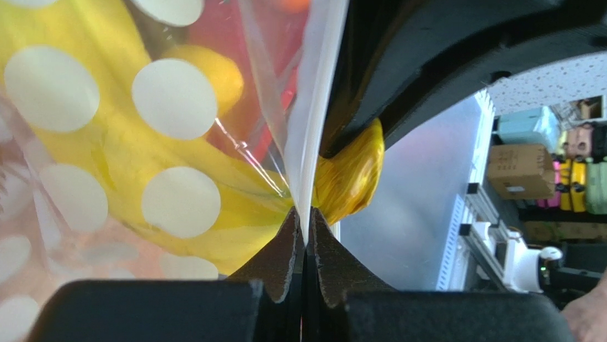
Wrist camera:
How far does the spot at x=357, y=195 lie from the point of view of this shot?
6 inches
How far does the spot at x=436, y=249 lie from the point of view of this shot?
28 inches
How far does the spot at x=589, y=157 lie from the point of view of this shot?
140 inches
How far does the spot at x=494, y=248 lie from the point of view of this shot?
37 inches
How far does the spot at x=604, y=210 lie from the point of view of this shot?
135 inches
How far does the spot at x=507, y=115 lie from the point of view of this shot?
123 inches
